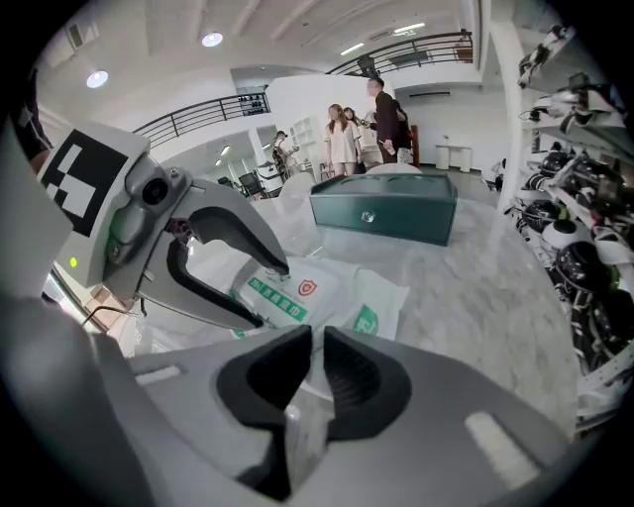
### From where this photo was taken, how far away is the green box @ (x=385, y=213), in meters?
Looks like 0.208 m.

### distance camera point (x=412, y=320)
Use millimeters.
I'd say 119 mm.

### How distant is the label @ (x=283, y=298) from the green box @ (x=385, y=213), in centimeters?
Estimated: 18.4 cm.

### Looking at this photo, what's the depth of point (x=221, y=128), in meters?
3.220 m or so.

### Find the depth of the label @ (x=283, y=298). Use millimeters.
About 130 mm from the camera.

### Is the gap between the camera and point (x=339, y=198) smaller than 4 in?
no

